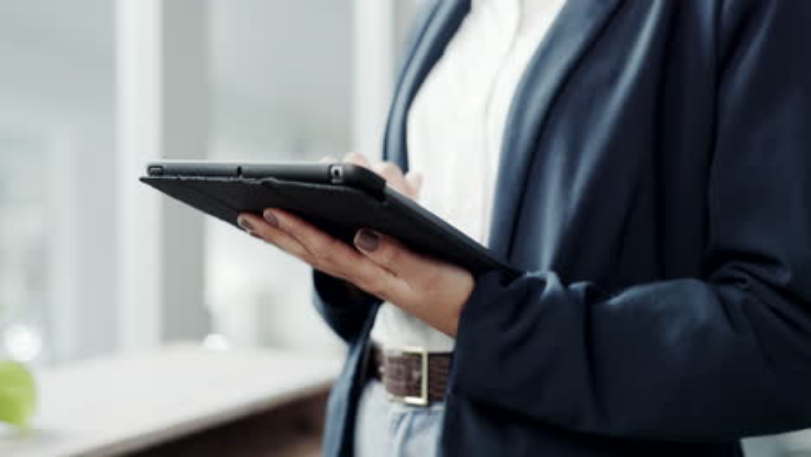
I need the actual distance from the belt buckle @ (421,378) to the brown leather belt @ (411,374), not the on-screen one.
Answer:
0.011 m
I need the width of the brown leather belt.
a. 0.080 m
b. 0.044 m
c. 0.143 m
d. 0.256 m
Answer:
b.
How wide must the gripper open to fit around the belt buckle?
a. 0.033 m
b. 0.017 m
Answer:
a.
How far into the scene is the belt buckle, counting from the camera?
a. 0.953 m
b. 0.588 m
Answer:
a.
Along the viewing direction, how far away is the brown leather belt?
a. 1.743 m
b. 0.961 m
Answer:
b.
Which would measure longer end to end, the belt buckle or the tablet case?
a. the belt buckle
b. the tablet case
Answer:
b.
